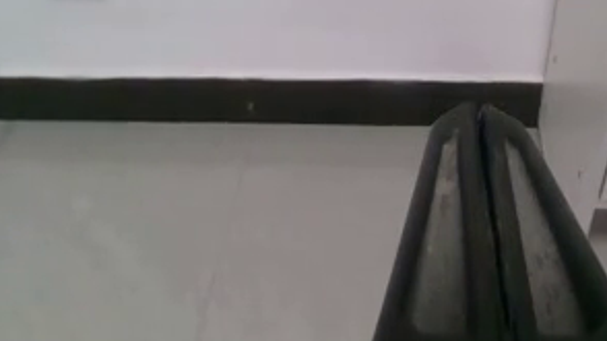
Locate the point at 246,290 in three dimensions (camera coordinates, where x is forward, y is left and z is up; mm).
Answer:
(650, 51, -111)

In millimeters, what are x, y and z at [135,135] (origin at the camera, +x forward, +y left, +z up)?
(803, 186, 41)

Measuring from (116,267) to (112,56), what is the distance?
232mm

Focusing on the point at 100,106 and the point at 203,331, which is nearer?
the point at 203,331

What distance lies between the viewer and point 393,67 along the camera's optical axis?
0.726 meters

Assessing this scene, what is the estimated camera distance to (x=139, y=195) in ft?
2.440

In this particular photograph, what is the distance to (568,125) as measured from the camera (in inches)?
23.08

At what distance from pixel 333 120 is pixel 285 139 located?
0.058 metres

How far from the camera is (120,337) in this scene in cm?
63.2

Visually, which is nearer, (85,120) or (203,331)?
(203,331)

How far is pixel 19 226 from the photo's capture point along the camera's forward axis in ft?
2.404

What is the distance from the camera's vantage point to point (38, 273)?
27.19 inches

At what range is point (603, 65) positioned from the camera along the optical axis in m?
0.469

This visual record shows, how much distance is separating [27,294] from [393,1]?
44.5 cm

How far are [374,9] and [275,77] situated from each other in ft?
0.457

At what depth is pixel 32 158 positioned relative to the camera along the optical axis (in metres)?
0.795

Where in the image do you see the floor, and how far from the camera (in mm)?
(137, 315), 646 mm
